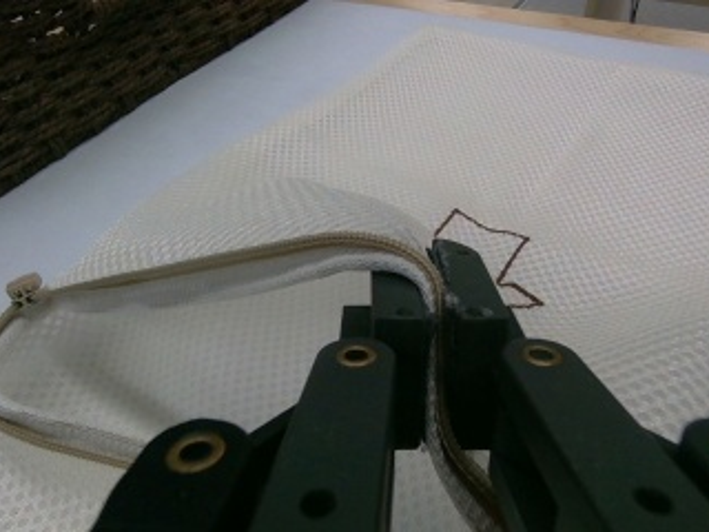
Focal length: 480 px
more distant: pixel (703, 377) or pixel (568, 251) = pixel (568, 251)
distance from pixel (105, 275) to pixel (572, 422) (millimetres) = 162
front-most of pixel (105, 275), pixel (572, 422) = pixel (572, 422)
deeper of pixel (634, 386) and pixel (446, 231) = pixel (446, 231)
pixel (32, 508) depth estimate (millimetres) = 126
